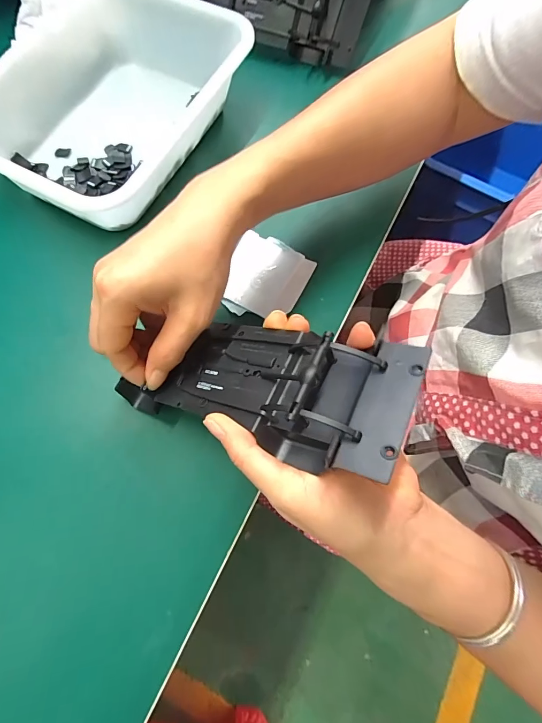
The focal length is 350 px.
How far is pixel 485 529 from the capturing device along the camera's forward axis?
1.135 feet

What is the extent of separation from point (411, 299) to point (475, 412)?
0.715 feet

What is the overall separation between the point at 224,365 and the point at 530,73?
0.244 meters

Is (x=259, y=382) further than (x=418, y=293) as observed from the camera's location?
No

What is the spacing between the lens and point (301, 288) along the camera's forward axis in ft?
1.035

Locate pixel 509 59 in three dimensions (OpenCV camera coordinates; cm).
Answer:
(13.3, -17.6, 23.7)

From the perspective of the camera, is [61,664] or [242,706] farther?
[242,706]

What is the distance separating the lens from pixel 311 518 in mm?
170

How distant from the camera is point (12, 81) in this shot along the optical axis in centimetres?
29.4

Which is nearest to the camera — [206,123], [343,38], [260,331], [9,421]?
[260,331]

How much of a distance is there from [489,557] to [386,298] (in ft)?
1.045

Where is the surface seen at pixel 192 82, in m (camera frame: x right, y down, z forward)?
(-0.091, -0.300, 0.379)

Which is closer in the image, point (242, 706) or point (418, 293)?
point (418, 293)

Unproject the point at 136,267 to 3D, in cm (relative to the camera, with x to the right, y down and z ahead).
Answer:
(-7.2, -4.9, 17.5)

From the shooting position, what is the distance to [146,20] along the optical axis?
349mm

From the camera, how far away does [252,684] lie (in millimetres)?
816

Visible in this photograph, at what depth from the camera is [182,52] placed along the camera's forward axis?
36.0 cm

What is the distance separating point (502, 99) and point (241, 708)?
45.22 inches

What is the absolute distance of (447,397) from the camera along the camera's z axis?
26.8cm

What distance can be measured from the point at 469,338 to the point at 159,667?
0.292 m

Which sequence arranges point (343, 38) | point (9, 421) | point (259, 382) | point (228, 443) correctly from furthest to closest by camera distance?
1. point (343, 38)
2. point (9, 421)
3. point (259, 382)
4. point (228, 443)

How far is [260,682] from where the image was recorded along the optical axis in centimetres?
82.2

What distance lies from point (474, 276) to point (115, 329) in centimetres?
25.2
